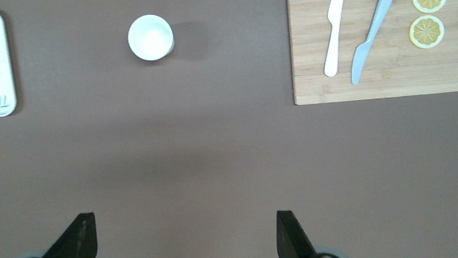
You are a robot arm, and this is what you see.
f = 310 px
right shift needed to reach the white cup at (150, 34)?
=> Nope.
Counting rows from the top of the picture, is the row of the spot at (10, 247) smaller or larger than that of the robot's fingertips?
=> The row number is larger for the spot at (10, 247).
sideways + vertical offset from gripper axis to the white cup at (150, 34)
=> You'd move 0.086 m to the left and 0.141 m up.
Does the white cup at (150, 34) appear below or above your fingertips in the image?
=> The white cup at (150, 34) appears above the fingertips in the image.
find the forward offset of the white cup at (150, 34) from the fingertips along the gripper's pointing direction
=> That'd be 0.413 m.
